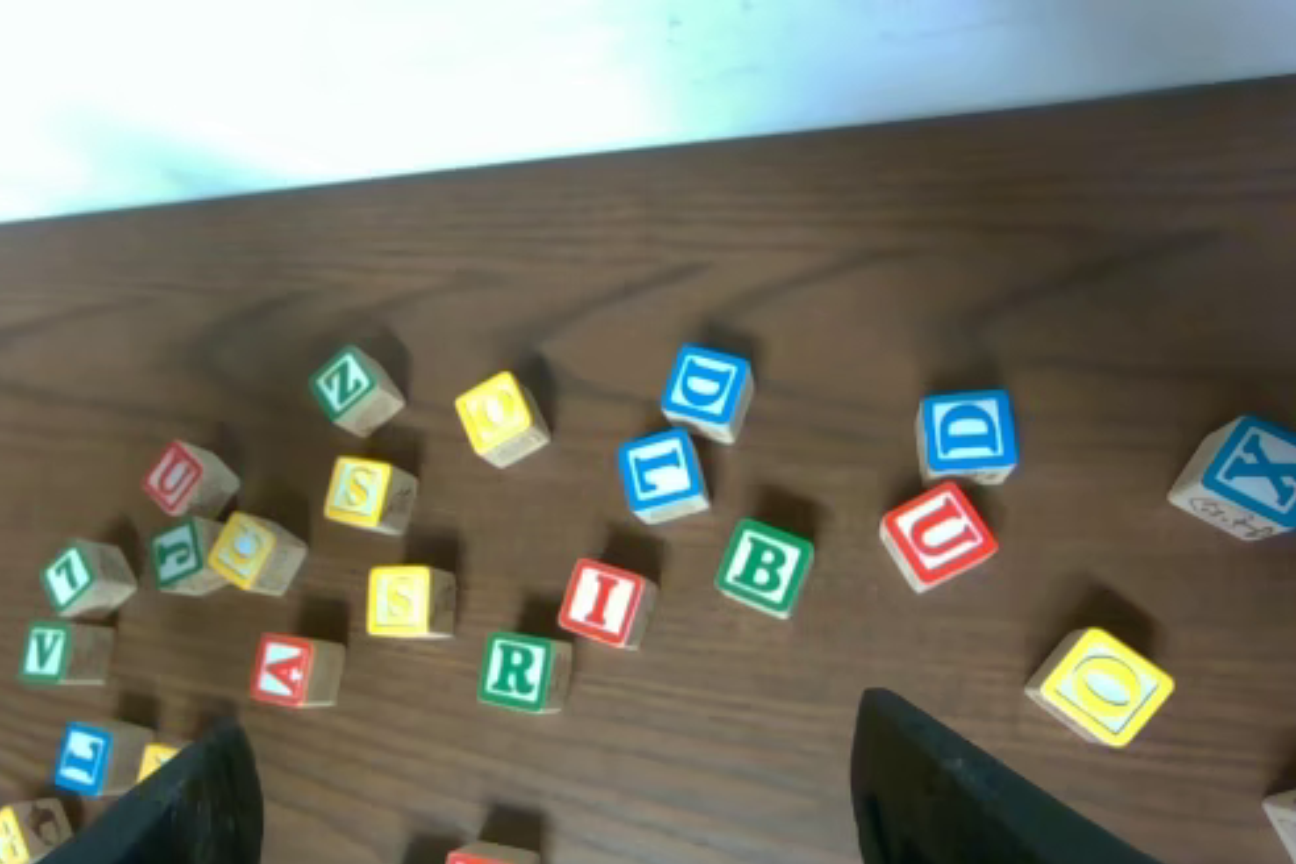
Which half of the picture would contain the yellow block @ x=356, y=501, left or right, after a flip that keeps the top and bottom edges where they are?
right
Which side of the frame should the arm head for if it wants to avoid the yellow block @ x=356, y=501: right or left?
right
